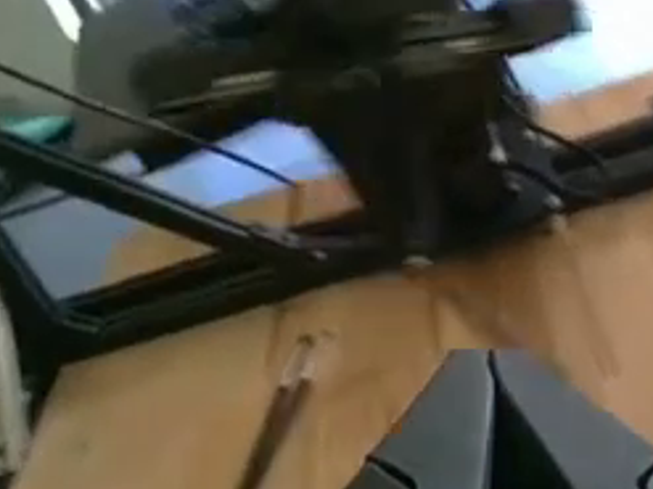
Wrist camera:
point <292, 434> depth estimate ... 54.9 centimetres
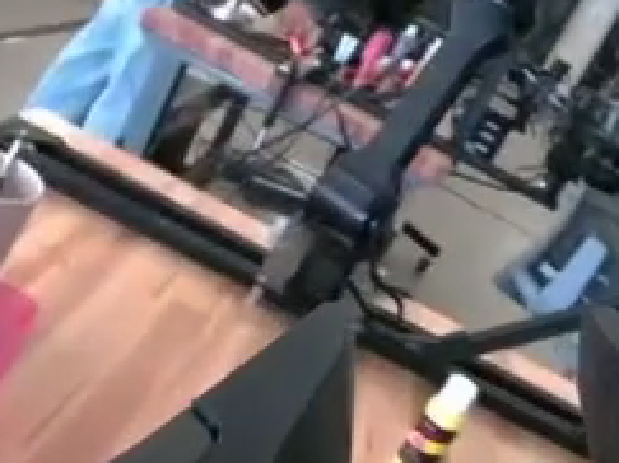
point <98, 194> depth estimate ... 89.5 centimetres
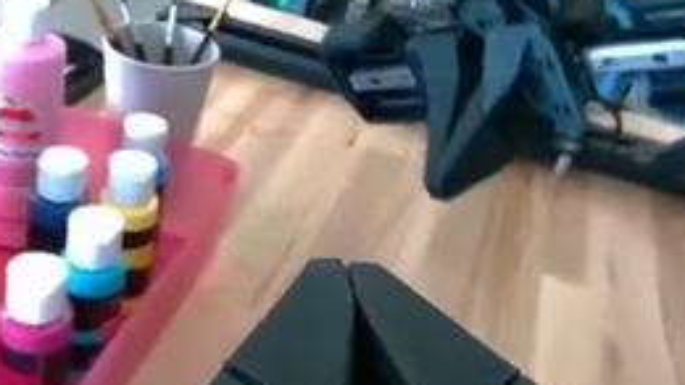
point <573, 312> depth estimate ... 62.1 centimetres
